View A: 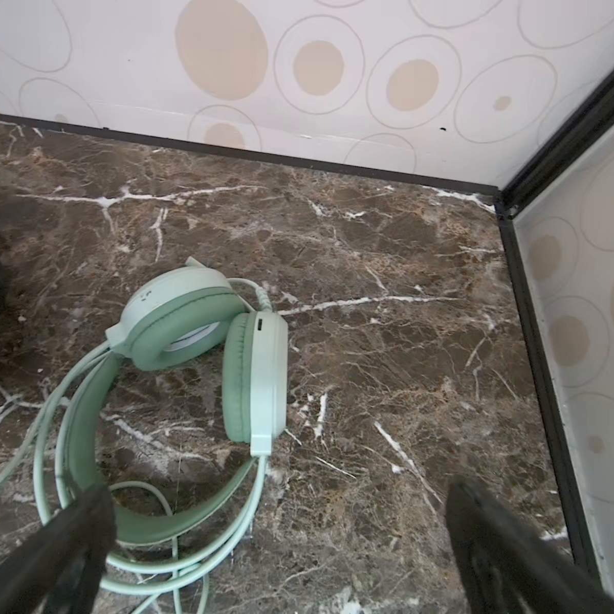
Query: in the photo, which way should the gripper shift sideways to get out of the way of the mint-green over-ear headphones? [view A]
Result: right
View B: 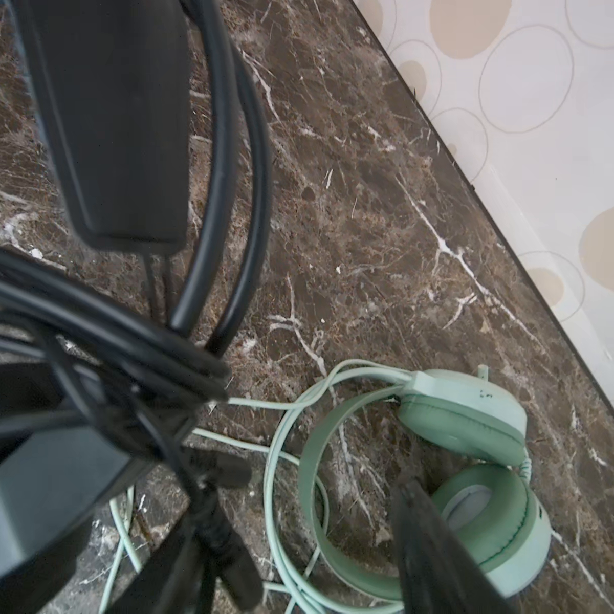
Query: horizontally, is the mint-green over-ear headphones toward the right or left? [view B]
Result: right
